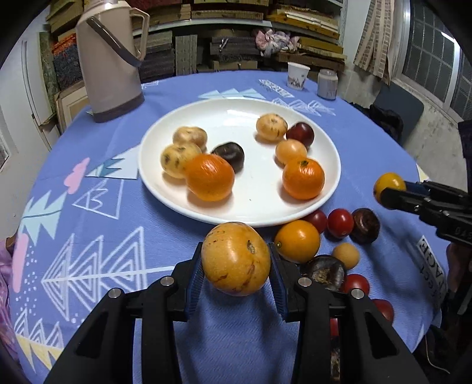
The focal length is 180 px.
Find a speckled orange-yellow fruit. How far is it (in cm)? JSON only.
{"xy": [235, 253], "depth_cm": 8.8}
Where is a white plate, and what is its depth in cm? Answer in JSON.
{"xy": [259, 201], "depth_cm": 18.7}
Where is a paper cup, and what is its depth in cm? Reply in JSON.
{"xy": [297, 75], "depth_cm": 43.9}
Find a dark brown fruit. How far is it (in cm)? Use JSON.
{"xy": [366, 229], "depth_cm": 15.5}
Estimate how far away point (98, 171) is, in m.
0.221
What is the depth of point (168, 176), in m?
0.197
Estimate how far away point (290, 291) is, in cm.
7.4
